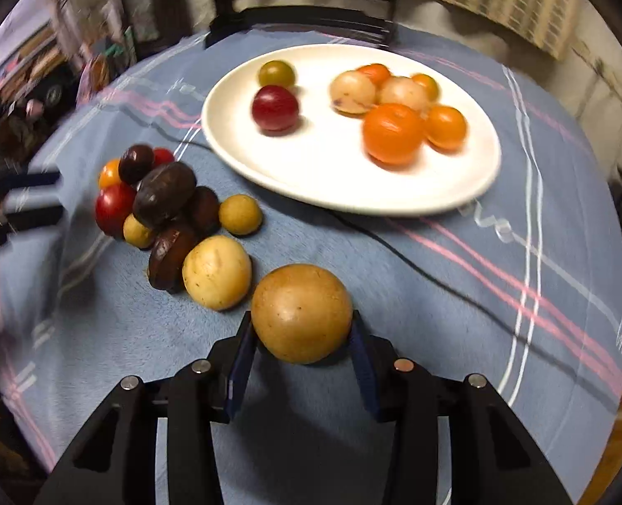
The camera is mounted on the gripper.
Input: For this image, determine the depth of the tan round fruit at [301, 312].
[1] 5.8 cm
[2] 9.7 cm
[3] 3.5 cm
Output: 2
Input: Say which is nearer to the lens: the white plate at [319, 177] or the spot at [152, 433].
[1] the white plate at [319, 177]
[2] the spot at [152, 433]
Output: 2
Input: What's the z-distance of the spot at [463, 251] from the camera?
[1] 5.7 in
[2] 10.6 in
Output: 1
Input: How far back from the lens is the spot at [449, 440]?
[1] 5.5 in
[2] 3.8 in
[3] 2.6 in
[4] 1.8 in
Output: 2
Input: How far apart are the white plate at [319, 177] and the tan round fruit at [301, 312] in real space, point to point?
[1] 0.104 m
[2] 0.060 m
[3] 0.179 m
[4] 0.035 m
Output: 1
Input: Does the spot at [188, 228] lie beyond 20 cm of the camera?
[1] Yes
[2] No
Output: 2
